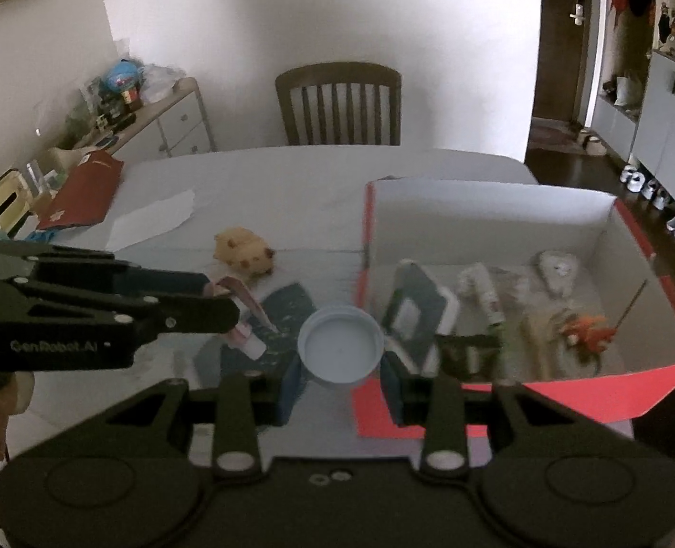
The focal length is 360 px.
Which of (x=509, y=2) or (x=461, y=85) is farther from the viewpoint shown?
(x=461, y=85)

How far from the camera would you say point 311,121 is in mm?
1269

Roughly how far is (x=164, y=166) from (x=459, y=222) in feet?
2.094

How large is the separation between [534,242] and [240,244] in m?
0.338

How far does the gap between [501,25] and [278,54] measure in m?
0.808

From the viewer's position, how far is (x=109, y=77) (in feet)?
3.328

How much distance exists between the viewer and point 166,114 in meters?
1.031

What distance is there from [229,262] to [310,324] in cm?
28.5

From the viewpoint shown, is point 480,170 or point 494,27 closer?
point 480,170

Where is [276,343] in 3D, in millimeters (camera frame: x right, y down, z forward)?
(-61, 70, 350)

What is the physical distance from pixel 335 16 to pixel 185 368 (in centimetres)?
118.3

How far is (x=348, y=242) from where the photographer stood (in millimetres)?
449

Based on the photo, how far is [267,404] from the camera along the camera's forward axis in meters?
0.095

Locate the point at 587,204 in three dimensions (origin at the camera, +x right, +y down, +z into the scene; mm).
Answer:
(270, -75, 310)

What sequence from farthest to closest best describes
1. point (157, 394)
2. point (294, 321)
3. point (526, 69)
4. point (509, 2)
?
1. point (526, 69)
2. point (509, 2)
3. point (294, 321)
4. point (157, 394)

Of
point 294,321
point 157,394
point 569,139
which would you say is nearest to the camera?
point 157,394

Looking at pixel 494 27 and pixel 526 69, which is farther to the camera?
pixel 526 69

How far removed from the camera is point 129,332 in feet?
0.363

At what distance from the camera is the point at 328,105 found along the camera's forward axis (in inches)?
48.13

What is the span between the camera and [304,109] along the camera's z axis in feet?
4.064

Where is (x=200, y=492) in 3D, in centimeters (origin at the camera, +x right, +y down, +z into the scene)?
(-2.2, 3.5, 4.5)

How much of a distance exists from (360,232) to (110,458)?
42.7 cm

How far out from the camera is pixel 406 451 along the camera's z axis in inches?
10.24
